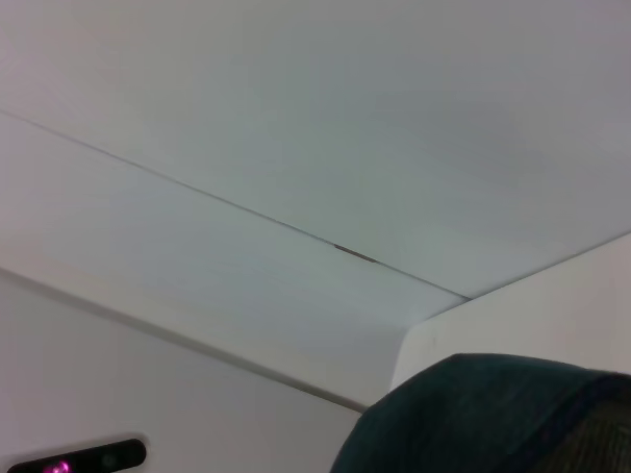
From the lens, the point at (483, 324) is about 0.53 metres away.
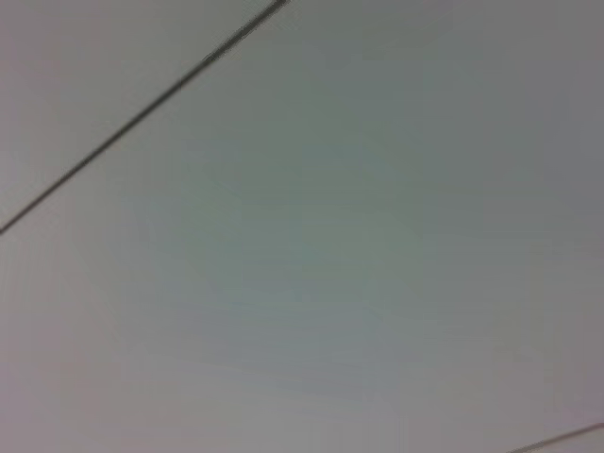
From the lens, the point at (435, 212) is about 0.37 metres away.
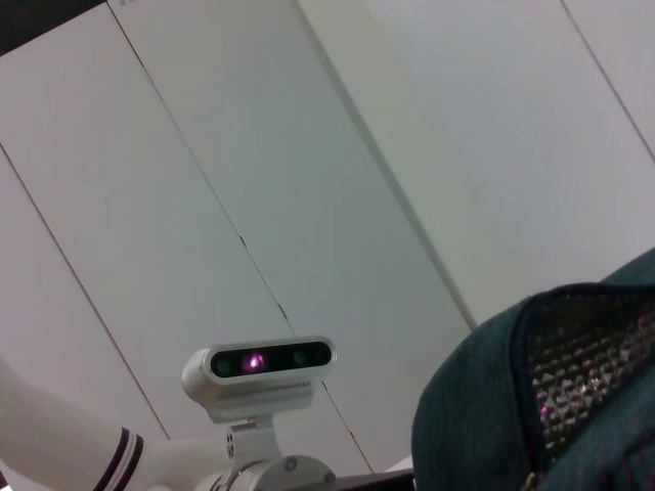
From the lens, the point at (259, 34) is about 1.41 metres away.
